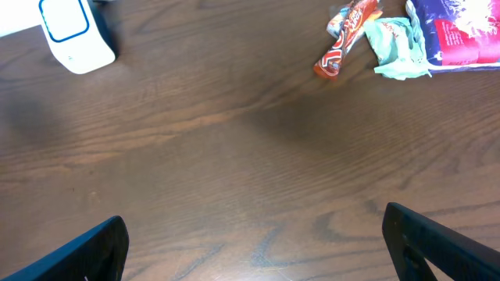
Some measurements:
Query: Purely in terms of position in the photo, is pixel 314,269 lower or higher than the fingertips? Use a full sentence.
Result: In the photo, pixel 314,269 appears lower than the fingertips.
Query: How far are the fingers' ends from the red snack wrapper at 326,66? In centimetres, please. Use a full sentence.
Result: The distance separating the red snack wrapper at 326,66 from the fingertips is 35.8 cm.
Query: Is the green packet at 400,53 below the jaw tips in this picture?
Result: No.
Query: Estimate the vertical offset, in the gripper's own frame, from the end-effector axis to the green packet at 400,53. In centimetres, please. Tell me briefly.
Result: Shift 3.3 cm up.
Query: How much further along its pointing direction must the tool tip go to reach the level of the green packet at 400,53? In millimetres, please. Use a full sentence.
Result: Only counting the approach direction, the green packet at 400,53 is forward of the fingertip plane by 315 mm.
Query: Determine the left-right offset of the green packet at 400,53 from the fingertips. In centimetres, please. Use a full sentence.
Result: The left-right offset of the green packet at 400,53 with respect to the end effector is 22.0 cm right.
